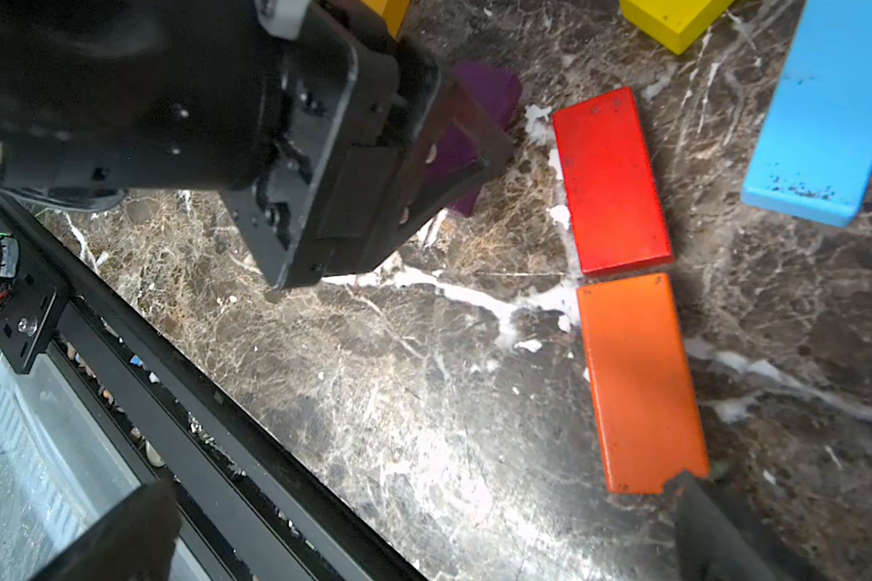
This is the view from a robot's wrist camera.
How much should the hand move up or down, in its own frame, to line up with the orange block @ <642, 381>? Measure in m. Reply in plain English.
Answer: Move 0.023 metres down.
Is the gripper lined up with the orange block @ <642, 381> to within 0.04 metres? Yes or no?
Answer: no
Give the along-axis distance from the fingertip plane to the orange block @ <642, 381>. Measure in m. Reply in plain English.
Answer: About 0.056 metres along the axis.
